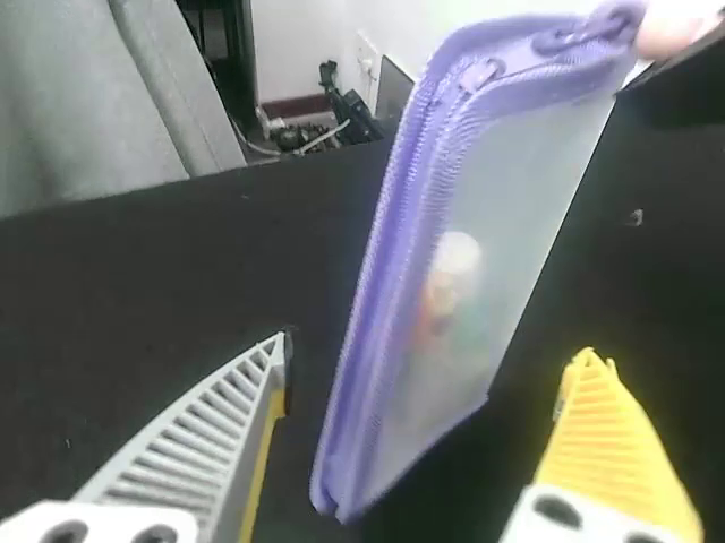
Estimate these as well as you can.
Need to know the nearer one: the spot at x=60, y=485 or the spot at x=325, y=158. -> spot at x=60, y=485
Does the spot at x=565, y=510 or the spot at x=40, y=218 sit farther from the camera? -> spot at x=40, y=218
camera to the spot at x=303, y=57 distance pls
(in centimetres) Just the number. -> 170.3
Tell me the distance from the viewpoint to the spot at x=144, y=48. (in centimetres) Just the number. -> 65.8
What distance is the spot at x=160, y=104 from the camera at? (in centimetres) Just the number. -> 69.0
how far is the spot at x=303, y=57 from the spot at x=160, y=104 in real life
(in centimetres) Just the number. -> 112.1
